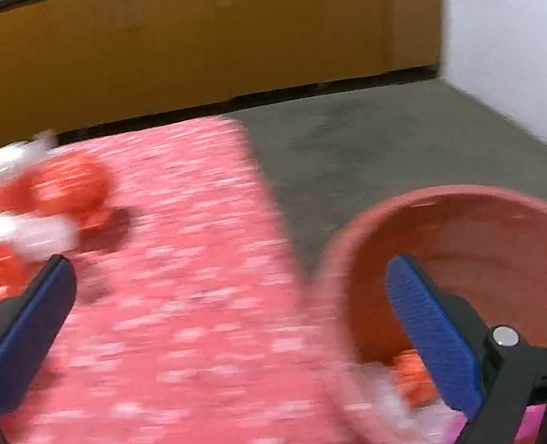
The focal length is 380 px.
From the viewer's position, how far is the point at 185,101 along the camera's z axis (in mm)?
1589

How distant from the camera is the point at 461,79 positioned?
5.413 feet

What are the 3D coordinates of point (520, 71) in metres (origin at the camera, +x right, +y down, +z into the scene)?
(1.057, -0.558, 1.233)

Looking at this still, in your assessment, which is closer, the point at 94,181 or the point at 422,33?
the point at 94,181

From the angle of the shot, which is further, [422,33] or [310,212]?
[422,33]

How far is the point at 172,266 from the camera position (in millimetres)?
283

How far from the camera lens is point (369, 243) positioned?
29.8cm

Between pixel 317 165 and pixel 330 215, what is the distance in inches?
10.48

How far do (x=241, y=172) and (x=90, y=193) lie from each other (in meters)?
0.153

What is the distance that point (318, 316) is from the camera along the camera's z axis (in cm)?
23.4

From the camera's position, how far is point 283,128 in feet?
5.000

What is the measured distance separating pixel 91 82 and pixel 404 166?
4.349 feet

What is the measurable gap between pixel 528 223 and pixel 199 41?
4.817ft

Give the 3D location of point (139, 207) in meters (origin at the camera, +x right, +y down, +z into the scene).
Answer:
(-0.127, -0.012, 0.345)

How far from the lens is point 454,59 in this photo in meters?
1.645

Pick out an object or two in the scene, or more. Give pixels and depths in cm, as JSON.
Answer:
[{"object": "basket", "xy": [498, 209], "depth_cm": 31.9}]

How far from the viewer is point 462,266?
0.361 meters

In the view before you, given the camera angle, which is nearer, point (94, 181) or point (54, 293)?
point (54, 293)
